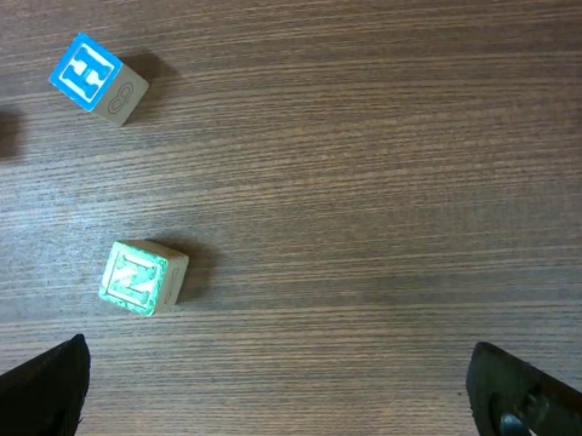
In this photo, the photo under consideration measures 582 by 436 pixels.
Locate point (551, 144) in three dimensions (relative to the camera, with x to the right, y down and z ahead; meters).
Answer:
(0.129, -0.037, 0.198)

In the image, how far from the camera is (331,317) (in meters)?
0.21

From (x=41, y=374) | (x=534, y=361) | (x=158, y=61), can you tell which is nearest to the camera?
(x=41, y=374)

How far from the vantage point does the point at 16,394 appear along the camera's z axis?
6.8cm

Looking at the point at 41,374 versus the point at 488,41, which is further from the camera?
the point at 488,41

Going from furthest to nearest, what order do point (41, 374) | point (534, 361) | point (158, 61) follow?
1. point (158, 61)
2. point (534, 361)
3. point (41, 374)

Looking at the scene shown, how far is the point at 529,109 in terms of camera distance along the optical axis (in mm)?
199

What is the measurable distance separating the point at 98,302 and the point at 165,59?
0.465ft

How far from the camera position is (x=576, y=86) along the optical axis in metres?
0.20

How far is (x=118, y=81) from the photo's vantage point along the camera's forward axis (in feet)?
0.63

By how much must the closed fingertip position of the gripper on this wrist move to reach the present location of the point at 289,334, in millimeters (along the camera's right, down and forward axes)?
(2, 27, 114)

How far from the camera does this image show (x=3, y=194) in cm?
22.5

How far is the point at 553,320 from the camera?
19.7cm

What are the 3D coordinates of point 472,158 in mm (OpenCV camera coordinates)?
(92, -30, 201)

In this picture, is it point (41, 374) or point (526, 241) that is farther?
point (526, 241)

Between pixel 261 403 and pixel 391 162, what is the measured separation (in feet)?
0.47

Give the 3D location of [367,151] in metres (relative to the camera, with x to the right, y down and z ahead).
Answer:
(0.040, -0.034, 0.206)

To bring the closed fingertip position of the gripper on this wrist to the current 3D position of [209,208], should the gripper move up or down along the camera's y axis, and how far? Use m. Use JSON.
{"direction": "up", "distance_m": 0.039}

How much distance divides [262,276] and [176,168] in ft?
0.25

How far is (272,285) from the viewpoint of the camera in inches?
8.26

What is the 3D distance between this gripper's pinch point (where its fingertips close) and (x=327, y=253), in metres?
0.12

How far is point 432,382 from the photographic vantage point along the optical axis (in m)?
0.20

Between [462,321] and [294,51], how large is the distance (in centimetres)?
16.6

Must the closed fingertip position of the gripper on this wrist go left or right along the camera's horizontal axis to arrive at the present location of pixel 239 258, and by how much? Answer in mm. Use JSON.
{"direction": "left", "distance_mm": 25}

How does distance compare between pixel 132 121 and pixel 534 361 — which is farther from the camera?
pixel 132 121

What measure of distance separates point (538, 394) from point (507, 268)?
5.61 inches

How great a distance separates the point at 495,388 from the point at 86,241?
0.21 m
